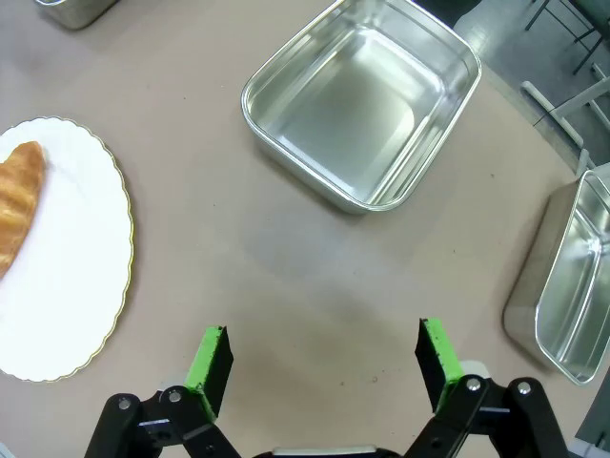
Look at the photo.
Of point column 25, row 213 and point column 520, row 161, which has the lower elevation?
Point column 520, row 161 is lower.
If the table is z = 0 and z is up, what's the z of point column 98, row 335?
Its height is 1.6 cm.
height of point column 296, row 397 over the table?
It's 0.0 cm up.
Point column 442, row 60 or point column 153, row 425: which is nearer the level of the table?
Point column 442, row 60 is lower.
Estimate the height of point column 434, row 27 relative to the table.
Its height is 4.9 cm.
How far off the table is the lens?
The camera is at 25.5 cm.
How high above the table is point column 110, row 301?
Its height is 1.5 cm.
